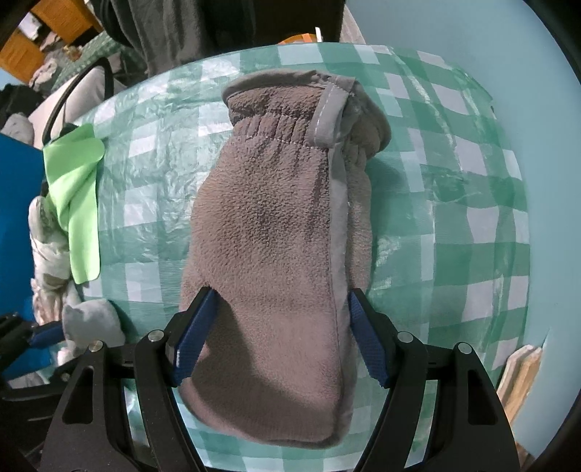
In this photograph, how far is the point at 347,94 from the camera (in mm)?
83

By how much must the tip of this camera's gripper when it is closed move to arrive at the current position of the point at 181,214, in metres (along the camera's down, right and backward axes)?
(-0.051, -0.069, -0.014)

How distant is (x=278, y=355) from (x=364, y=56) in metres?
0.24

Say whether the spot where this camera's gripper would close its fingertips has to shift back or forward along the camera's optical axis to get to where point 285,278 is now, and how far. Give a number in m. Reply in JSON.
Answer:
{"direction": "back", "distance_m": 0.028}

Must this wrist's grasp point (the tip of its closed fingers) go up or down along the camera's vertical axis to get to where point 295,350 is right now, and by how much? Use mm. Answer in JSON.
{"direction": "down", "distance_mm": 19}

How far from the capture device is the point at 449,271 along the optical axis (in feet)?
0.40

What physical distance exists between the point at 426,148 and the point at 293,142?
0.11m

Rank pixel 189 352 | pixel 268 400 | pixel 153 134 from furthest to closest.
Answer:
pixel 153 134 > pixel 268 400 > pixel 189 352

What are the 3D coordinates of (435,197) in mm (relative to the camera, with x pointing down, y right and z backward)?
(-26, 107, -127)

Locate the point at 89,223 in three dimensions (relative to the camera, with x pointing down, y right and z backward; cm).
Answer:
(-1.1, -17.5, -14.8)

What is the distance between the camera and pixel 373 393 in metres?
0.12

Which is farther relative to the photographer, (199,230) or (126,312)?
(126,312)

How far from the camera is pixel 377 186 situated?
132 mm

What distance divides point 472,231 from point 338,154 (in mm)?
124

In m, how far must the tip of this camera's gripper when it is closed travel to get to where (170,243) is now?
0.08

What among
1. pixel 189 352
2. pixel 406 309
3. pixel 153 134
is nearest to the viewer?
pixel 189 352

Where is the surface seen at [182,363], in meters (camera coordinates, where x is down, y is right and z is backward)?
(0.045, -0.035, -0.064)

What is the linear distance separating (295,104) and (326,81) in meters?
0.02

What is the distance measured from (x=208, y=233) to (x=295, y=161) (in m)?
0.05

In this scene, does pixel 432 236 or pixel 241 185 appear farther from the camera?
pixel 432 236

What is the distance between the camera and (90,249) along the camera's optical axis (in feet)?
0.48

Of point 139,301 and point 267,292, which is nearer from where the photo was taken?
point 267,292

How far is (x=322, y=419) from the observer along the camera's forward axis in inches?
3.53

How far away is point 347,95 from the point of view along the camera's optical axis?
0.274 ft

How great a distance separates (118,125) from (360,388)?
0.30 meters

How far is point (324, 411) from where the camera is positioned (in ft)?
0.30

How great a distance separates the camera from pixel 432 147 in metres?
0.13
